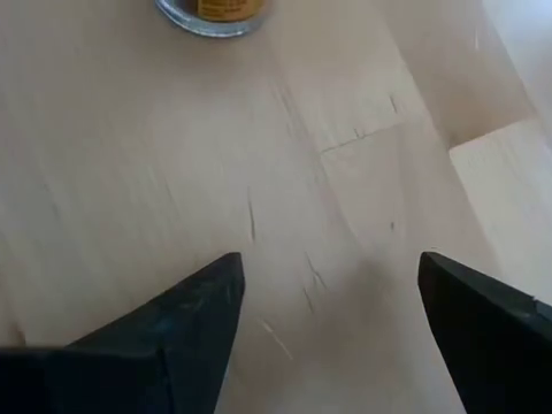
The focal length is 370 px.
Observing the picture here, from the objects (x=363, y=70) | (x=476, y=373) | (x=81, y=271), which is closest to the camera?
(x=476, y=373)

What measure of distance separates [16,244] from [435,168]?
0.430ft

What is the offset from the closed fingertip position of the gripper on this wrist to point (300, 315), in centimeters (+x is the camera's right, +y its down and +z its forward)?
(-1.1, 1.4, 0.4)

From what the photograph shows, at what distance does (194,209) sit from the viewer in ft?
0.374

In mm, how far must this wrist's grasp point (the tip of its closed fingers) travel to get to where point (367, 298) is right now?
17

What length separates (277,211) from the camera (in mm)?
117

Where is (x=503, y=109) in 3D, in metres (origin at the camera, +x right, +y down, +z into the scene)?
(0.087, -0.037, 0.136)

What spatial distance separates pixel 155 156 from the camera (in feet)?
0.379

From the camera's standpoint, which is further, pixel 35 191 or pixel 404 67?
pixel 404 67

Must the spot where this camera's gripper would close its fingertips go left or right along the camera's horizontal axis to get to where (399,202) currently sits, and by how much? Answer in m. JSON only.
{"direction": "right", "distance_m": 0.024}

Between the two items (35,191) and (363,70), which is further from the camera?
(363,70)

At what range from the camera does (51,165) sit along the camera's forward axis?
0.111 meters

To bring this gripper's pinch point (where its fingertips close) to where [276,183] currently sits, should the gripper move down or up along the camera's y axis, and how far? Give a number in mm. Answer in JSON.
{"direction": "up", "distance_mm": 26}

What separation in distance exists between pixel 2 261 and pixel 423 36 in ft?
0.511

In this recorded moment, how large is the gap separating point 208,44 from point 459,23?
0.097 meters

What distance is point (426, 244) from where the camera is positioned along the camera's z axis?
4.78 inches

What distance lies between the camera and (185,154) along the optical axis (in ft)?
0.384

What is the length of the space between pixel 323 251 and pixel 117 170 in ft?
0.219

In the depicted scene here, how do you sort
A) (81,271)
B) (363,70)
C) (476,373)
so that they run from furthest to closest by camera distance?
(363,70)
(81,271)
(476,373)

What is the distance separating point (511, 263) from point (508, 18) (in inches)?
3.93

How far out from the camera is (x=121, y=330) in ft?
0.206

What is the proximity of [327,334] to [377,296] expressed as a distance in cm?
2.0

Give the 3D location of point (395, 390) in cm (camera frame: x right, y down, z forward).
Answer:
(3.7, 5.6, 11.1)

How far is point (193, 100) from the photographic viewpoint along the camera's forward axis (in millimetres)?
120

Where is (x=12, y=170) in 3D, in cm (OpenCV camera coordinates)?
(-7.4, -1.0, 11.0)

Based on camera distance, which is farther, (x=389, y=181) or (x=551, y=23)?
(x=551, y=23)

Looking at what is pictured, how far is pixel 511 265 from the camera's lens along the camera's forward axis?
4.88 inches
